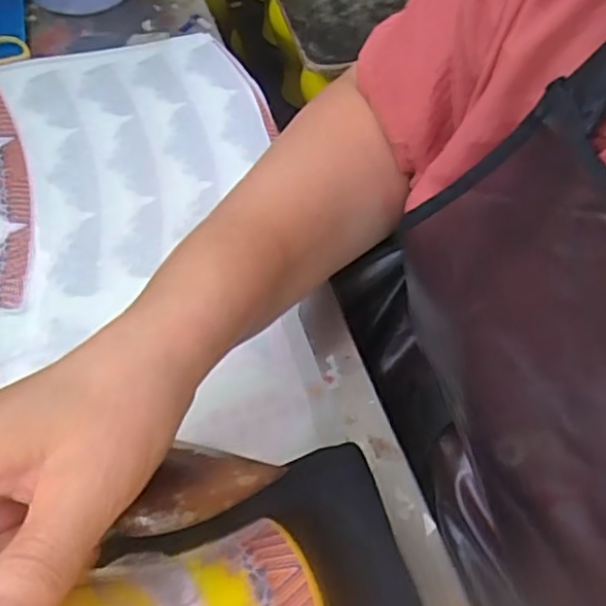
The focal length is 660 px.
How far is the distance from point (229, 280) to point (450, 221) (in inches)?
3.85

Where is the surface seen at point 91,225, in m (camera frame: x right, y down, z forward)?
(-0.149, -0.055, 0.456)

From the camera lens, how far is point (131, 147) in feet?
1.60

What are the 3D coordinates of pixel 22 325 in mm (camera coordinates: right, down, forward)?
(-179, 13, 421)

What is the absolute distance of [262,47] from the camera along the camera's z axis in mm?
1020

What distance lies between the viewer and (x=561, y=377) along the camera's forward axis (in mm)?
252

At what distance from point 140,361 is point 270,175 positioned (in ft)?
0.43

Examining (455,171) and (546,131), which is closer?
(546,131)

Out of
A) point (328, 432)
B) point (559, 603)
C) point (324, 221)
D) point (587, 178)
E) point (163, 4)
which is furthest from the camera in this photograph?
point (163, 4)

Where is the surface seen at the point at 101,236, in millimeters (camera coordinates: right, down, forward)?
(-140, -47, 452)

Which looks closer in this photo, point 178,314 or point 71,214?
point 178,314

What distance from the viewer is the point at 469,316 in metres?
0.28

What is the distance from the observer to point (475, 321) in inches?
10.95

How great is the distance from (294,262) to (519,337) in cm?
10.8

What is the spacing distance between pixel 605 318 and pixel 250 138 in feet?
1.07

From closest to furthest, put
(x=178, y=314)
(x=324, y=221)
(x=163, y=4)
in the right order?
(x=178, y=314)
(x=324, y=221)
(x=163, y=4)

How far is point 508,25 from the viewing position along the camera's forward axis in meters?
0.24

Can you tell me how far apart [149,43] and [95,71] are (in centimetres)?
5.3

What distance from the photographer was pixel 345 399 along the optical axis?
1.343ft

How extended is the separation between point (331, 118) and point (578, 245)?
171 mm

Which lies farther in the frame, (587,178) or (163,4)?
(163,4)

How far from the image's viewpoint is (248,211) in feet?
1.00

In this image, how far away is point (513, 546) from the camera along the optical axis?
30.3 centimetres
